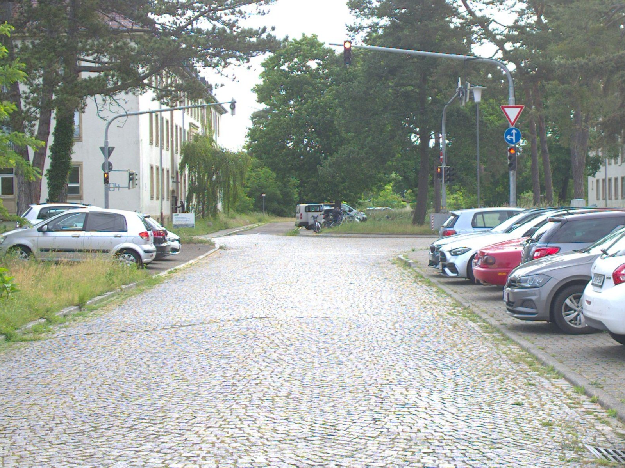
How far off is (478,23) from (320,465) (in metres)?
64.3

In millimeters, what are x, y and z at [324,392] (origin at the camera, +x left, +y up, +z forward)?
(-96, -1293, 10995)

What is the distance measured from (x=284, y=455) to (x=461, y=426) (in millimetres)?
1658

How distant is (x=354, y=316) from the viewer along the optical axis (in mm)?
18496

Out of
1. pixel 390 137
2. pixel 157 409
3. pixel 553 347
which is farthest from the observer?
pixel 390 137

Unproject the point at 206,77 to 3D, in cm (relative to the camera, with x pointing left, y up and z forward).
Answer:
(423, 624, 5353)

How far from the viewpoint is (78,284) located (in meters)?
22.9

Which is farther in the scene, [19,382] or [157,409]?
[19,382]

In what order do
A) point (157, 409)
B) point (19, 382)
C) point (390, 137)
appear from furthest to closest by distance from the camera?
1. point (390, 137)
2. point (19, 382)
3. point (157, 409)

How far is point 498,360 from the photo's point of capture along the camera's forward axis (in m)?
13.9

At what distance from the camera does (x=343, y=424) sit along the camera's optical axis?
30.6ft

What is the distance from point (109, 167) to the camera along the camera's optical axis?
263 ft

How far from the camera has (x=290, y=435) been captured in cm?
898

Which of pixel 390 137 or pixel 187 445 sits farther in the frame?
pixel 390 137

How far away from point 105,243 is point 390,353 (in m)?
17.9

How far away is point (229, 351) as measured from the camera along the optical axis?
1390 cm

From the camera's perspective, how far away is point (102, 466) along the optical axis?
798 centimetres

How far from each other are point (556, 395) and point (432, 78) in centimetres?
6151

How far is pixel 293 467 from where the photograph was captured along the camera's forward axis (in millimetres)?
7933

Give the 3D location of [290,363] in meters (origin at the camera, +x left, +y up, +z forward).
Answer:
(0.21, -1.24, 12.91)

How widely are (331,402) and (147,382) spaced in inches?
77.7

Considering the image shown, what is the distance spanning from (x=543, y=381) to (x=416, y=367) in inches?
47.9
